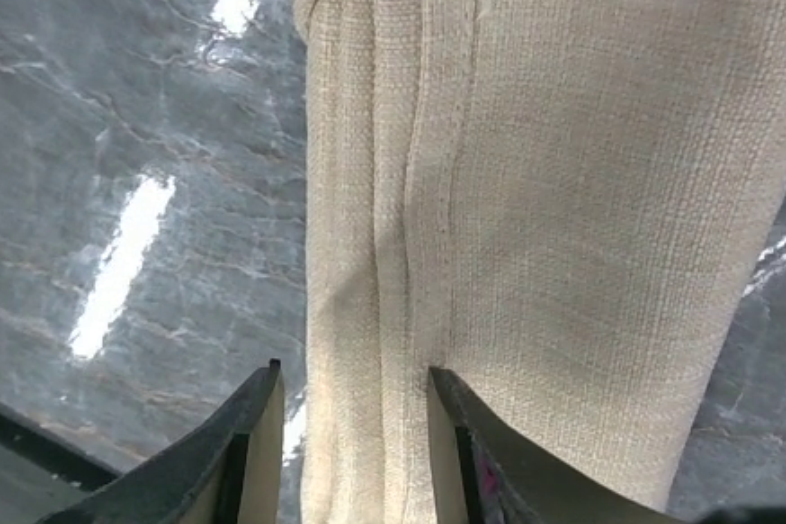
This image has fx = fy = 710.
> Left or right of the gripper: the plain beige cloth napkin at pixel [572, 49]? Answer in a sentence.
I'm going with right.
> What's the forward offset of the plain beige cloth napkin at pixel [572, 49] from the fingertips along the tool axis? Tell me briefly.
Estimated 0.027 meters.
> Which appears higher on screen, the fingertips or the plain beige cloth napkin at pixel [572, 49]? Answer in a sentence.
In the image, the plain beige cloth napkin at pixel [572, 49] appears higher than the fingertips.
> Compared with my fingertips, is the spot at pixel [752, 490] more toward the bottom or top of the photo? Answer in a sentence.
The spot at pixel [752, 490] is nearer the bottom of the photo than the fingertips.
